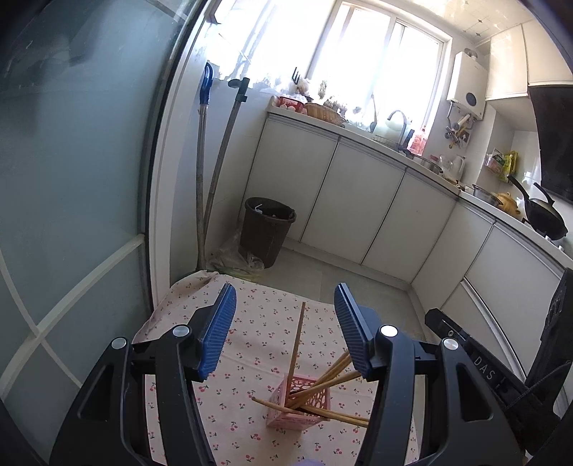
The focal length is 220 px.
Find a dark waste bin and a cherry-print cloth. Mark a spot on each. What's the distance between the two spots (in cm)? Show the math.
Dark waste bin: pixel (265, 228), depth ≈ 100.2 cm
Cherry-print cloth: pixel (255, 356), depth ≈ 40.3 cm
Difference in the image plane ≈ 27.9 cm
Depth difference = 100.2 - 40.3 = 59.9 cm
Straight-line distance = √(difference in the image plane² + depth difference²) = √(27.9² + 59.9²) = 66.1 cm
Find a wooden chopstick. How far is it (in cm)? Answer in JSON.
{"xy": [289, 381], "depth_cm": 28.5}
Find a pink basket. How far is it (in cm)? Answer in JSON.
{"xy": [289, 421], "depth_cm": 24.7}
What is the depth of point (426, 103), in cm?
134.3
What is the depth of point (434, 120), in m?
1.30
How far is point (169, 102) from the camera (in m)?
0.25
